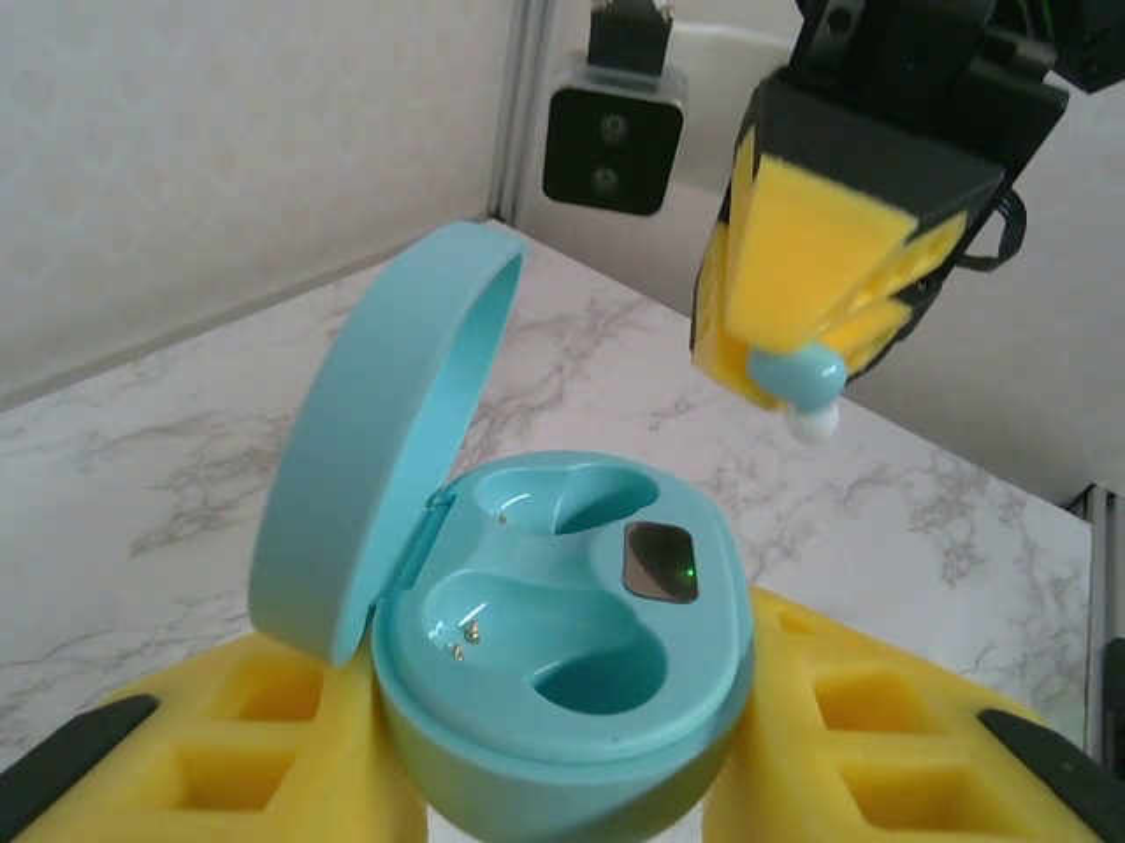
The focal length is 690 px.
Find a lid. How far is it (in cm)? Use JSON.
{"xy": [380, 425], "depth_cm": 6.0}
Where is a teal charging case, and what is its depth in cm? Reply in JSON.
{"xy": [549, 605], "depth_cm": 7.3}
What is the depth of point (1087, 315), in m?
0.609
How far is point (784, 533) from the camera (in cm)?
53.5
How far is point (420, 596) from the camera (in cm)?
7.0
